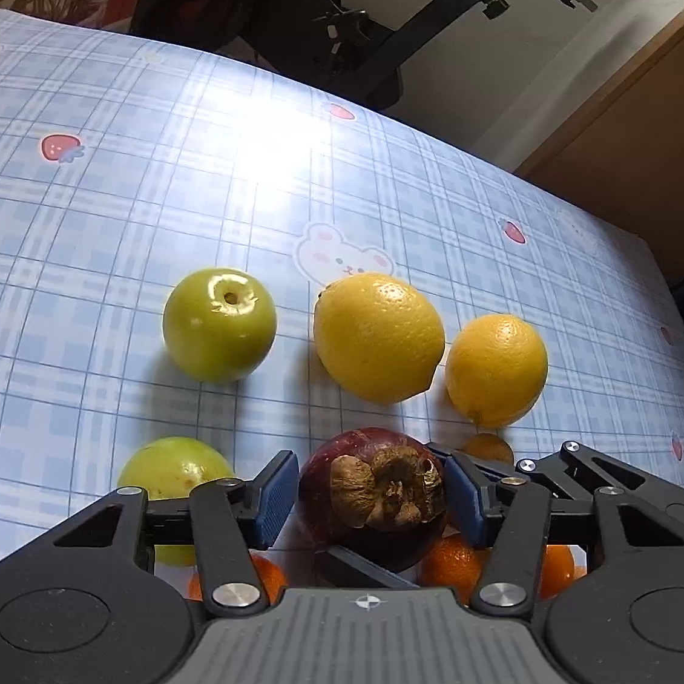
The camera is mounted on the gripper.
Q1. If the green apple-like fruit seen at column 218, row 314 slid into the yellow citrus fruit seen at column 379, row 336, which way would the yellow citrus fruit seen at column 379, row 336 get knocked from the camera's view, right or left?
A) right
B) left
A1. A

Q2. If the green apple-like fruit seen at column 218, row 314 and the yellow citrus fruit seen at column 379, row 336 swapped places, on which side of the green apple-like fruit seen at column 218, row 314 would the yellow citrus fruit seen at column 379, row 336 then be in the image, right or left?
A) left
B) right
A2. A

